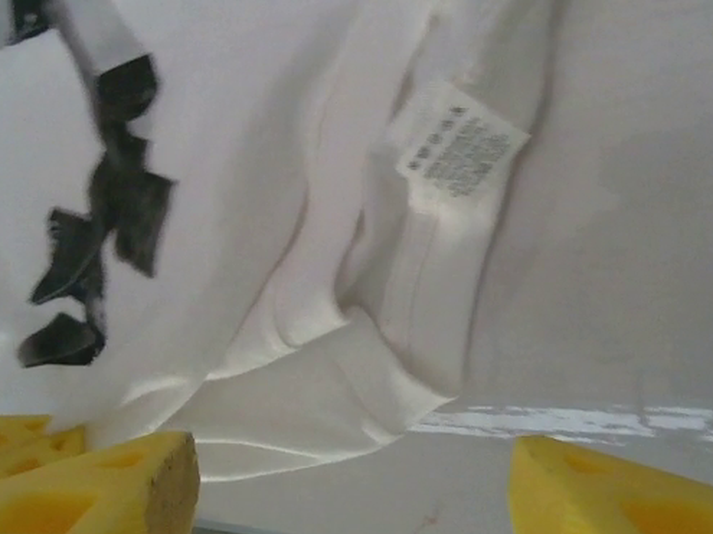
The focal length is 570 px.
The three-part move needed to put the fingertips on the white care label at 458,150 is 3.2 cm to the right, 2.4 cm up and 10.0 cm forward.
Depth-wise, along the approach, the ribbed collar at 386,374 lies in front of the fingers by 8.7 cm.
With the gripper as reference, the ribbed collar at 386,374 sits to the right.
